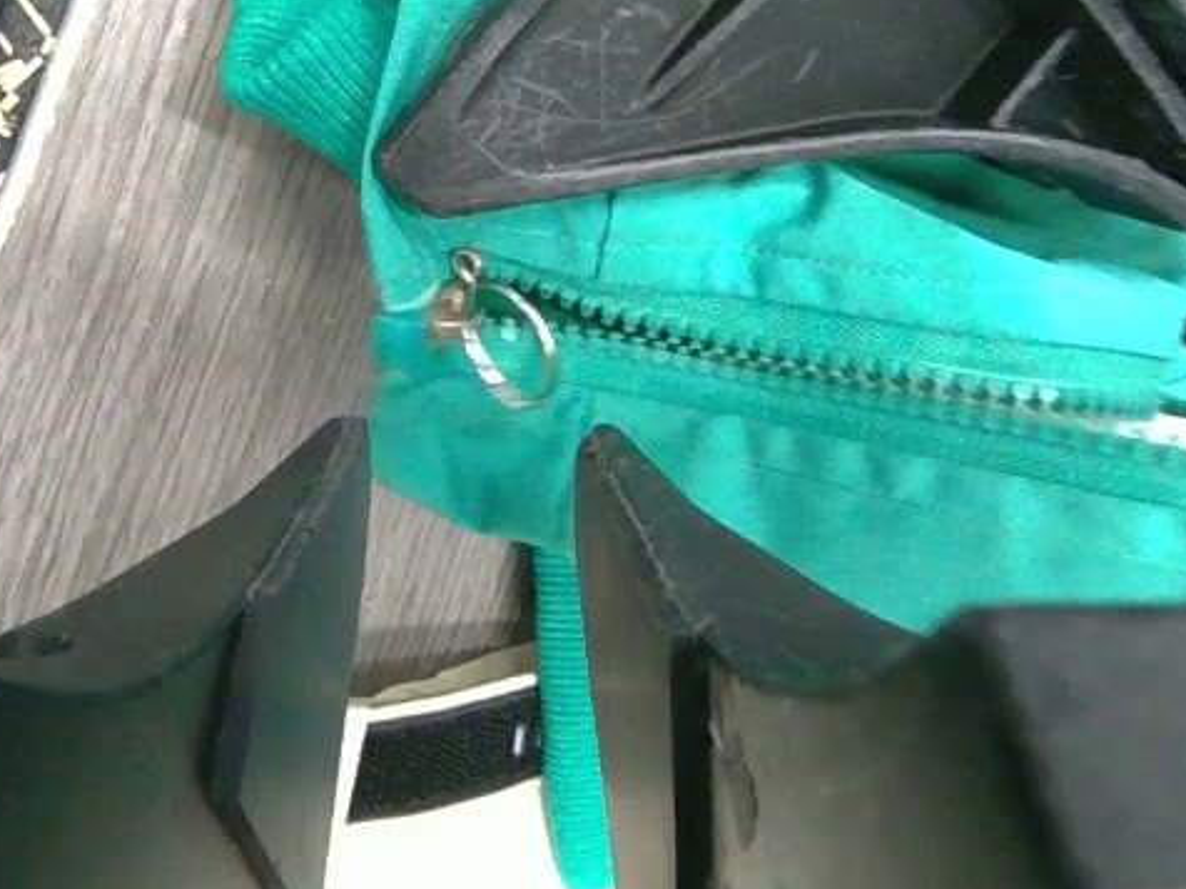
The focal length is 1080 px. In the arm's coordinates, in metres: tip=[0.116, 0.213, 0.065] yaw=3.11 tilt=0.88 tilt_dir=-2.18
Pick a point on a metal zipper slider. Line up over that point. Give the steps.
Metal zipper slider: at (452, 312)
Going straight down, the gripper lands at: (389, 408)
Error right in the image ≈ 0.004 m
Error up in the image ≈ 0.016 m
Image right, in the arm's axes = (cos(yaw), sin(yaw)) = (cos(3.11), sin(3.11)) = (-1.000, 0.032)
Image up, in the arm's axes = (-sin(yaw), cos(yaw)) = (-0.032, -1.000)
Move = error right × image right + error up × image up = 0.004 × (-1.000, 0.032) + 0.016 × (-0.032, -1.000) = (-0.005, -0.016) m
Target = tip + move = (0.116, 0.213) + (-0.005, -0.016) = (0.111, 0.197) m
Distance to move = √((-0.005)² + (-0.016)²) = 0.017 m
Already lined up (within 0.02 m)? 0.017 < 0.02, so yes
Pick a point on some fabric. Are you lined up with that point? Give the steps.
Fabric: at (870, 337)
Going straight down, the gripper lands at: (389, 408)
Error right in the image ≈ 0.045 m
Error up in the image ≈ 0.015 m
Image right, in the arm's axes = (cos(yaw), sin(yaw)) = (cos(3.11), sin(3.11)) = (-1.000, 0.032)
Image up, in the arm's axes = (-sin(yaw), cos(yaw)) = (-0.032, -1.000)
Move = error right × image right + error up × image up = 0.045 × (-1.000, 0.032) + 0.015 × (-0.032, -1.000) = (-0.045, -0.014) m
Target = tip + move = (0.116, 0.213) + (-0.045, -0.014) = (0.071, 0.199) m
Distance to move = √((-0.045)² + (-0.014)²) = 0.047 m
Lined up (within 0.02 m)? 0.047 ≥ 0.02, so no
